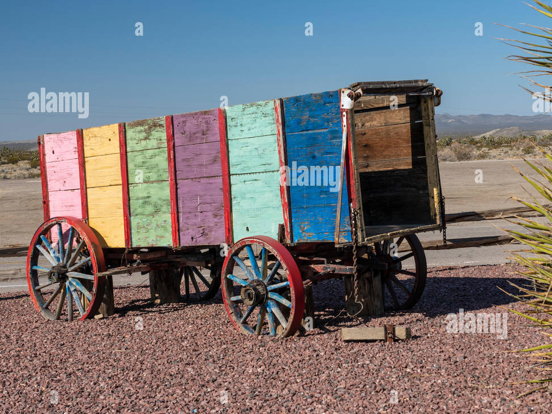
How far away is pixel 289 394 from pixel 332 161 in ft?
7.29

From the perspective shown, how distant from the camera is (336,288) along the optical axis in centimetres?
863

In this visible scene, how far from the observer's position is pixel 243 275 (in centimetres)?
834

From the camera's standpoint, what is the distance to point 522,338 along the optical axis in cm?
526

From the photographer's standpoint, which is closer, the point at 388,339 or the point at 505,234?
the point at 388,339

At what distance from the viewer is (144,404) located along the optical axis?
4.42m

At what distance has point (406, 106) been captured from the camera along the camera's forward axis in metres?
6.69

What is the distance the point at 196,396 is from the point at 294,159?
93.3 inches

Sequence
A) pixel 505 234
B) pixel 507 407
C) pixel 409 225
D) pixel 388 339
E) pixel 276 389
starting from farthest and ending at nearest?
pixel 505 234 > pixel 409 225 > pixel 388 339 > pixel 276 389 > pixel 507 407

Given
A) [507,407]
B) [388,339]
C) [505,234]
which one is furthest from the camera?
[505,234]

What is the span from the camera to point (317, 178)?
563cm

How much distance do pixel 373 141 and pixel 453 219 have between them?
3.97 metres

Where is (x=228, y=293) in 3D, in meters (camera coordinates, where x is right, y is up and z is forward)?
(-0.50, -0.90, 6.22)

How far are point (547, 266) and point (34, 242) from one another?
248 inches

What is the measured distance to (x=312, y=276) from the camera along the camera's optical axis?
6.20 m

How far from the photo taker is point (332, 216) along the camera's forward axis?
5631 mm

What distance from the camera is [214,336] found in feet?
20.4

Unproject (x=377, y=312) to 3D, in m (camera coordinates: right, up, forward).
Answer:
(1.14, -1.18, 6.52)

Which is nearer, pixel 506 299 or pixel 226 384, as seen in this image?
pixel 226 384

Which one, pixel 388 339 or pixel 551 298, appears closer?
pixel 551 298

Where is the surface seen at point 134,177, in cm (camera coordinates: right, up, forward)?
(-166, 35, 703)

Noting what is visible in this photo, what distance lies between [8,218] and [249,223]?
56.6 ft

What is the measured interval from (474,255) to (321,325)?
5912 mm
